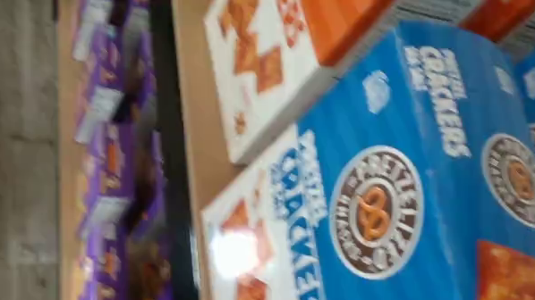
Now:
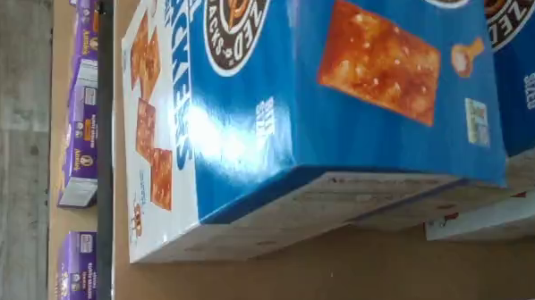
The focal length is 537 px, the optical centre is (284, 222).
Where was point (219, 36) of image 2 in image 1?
[354, 245]
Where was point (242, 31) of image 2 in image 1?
[383, 248]
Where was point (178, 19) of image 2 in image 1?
[296, 219]
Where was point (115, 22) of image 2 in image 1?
[194, 197]
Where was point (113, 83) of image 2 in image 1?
[191, 247]
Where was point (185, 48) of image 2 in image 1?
[308, 245]
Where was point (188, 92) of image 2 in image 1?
[316, 281]
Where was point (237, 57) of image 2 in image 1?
[380, 266]
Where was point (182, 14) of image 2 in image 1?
[301, 217]
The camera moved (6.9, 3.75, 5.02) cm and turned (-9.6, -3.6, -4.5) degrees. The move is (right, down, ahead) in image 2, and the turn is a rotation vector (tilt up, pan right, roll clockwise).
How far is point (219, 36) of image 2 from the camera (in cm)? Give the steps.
Match in image 1: (354, 245)
Lens distortion: small
With the camera's turn undone = (354, 245) rotated by (9.6, 3.6, 4.5) degrees = (391, 161)
Shift in x = 391 - 219 = 172 px
Pixels from centre = 391 - 284 = 107 px
Depth = (focal length × move right - pixels from centre × move ahead) / shift = (537 × 6.9 - 107 × 5.02) / 172 = (3705.3 - 537.14) / 172 = 3168.16 / 172 = 18.4 cm
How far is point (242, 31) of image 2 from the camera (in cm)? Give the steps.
Match in image 1: (383, 248)
Lens distortion: small
With the camera's turn undone = (383, 248) rotated by (9.6, 3.6, 4.5) degrees = (420, 167)
Shift in x = 420 - 242 = 178 px
Pixels from centre = 420 - 284 = 136 px
Depth = (focal length × move right - pixels from centre × move ahead) / shift = (537 × 6.9 - 136 × 5.02) / 178 = (3705.3 - 682.72) / 178 = 3022.58 / 178 = 17.0 cm
